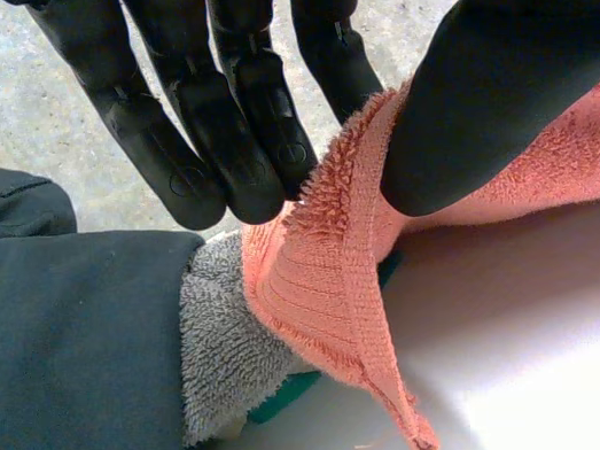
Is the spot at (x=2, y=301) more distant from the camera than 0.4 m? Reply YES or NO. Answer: NO
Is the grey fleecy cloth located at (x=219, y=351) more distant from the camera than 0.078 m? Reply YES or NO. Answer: YES
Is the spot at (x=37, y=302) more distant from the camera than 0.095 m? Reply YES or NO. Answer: YES
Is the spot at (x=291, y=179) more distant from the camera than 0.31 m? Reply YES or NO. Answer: NO
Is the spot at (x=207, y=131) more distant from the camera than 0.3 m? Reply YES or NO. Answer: NO
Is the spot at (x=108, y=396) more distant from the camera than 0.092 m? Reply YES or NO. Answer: YES
